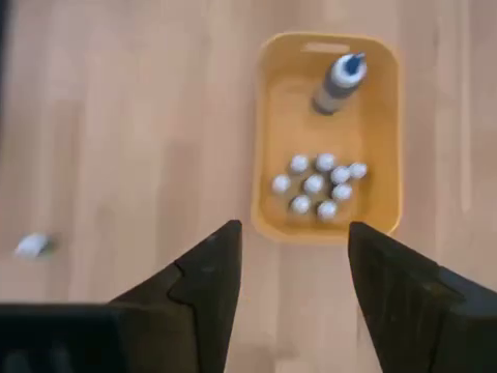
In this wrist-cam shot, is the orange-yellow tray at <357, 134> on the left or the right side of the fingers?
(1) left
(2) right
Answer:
2
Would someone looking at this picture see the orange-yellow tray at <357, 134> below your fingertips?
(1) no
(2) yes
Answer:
1
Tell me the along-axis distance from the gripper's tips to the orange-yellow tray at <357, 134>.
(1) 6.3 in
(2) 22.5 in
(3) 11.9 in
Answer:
3
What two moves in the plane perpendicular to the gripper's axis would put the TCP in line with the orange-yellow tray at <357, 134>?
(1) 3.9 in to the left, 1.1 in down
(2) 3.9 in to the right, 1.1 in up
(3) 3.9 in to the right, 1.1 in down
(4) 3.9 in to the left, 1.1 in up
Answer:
3
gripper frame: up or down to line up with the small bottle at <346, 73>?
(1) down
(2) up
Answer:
2
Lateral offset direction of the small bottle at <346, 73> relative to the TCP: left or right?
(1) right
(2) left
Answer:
1
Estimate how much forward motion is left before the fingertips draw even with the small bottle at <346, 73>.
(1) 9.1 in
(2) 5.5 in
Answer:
1
